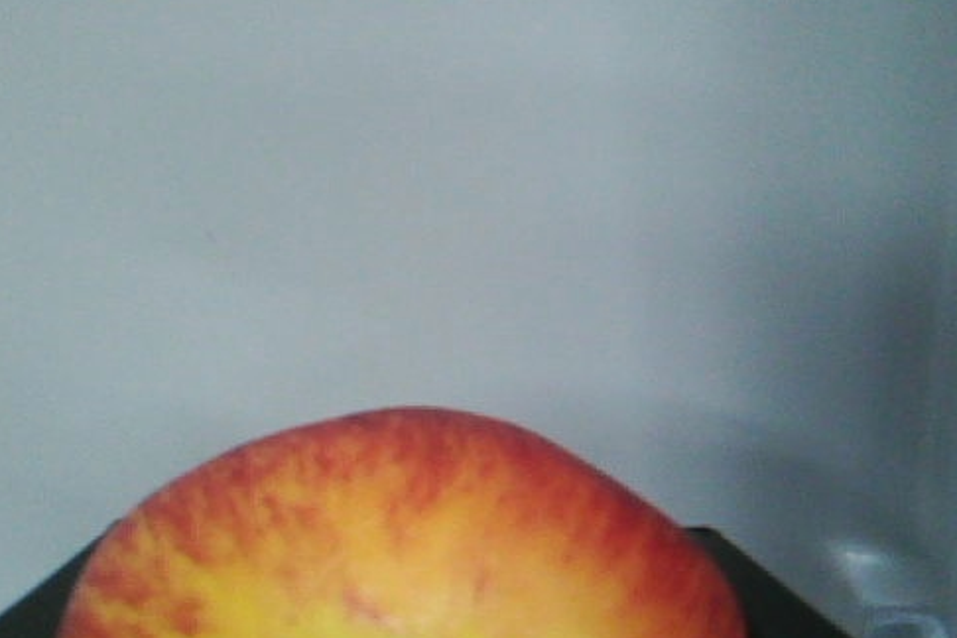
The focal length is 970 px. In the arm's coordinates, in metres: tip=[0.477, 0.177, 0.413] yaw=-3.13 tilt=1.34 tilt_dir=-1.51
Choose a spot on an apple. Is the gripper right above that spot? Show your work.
Apple: pixel (398, 581)
Going straight down, the gripper lands at: (420, 593)
Offset right in the picture ≈ 0.005 m, ignoring height (the point only appears left of the landing spot because of the viewpoint)
Offset up in the picture ≈ -0.027 m
Picture right, in the arm's axes = (cos(yaw), sin(yaw)) = (cos(-3.13), sin(-3.13)) = (-1.000, -0.012)
Picture up, in the arm's axes = (-sin(yaw), cos(yaw)) = (0.012, -1.000)
Move = offset right × picture right + offset up × picture up = 0.005 × (-1.000, -0.012) + (-0.027) × (0.012, -1.000) = (-0.005, 0.027) m
Goal = tip + move = (0.477, 0.177) + (-0.005, 0.027) = (0.472, 0.204) m
Distance to move = √((-0.005)² + 0.027²) = 0.027 m
Lined up (within 0.02 m)? 0.027 ≥ 0.02, so no
